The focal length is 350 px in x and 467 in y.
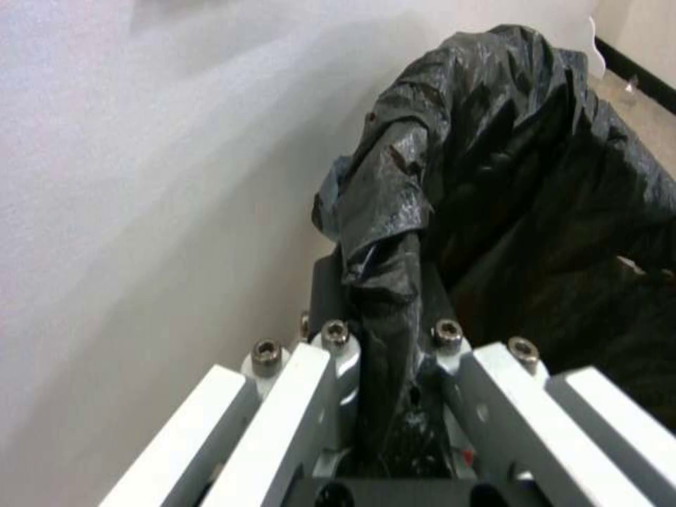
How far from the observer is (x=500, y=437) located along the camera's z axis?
2.98 inches

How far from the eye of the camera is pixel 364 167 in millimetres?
124

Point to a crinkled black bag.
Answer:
[507, 162]

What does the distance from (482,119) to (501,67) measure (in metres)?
0.018

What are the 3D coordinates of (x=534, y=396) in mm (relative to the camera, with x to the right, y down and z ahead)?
(42, 23, 72)

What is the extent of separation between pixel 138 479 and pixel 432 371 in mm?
70

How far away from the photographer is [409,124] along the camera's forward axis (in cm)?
12.6

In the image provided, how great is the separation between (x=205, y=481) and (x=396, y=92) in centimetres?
11.7

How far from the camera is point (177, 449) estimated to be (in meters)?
0.067

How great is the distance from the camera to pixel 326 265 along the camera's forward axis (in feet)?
0.402

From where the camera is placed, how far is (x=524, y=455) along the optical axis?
2.71 inches

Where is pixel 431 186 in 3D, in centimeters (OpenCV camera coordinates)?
(3.9, -2.1, 14.2)

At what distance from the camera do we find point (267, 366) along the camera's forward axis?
3.56 inches

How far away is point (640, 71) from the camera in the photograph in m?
1.135
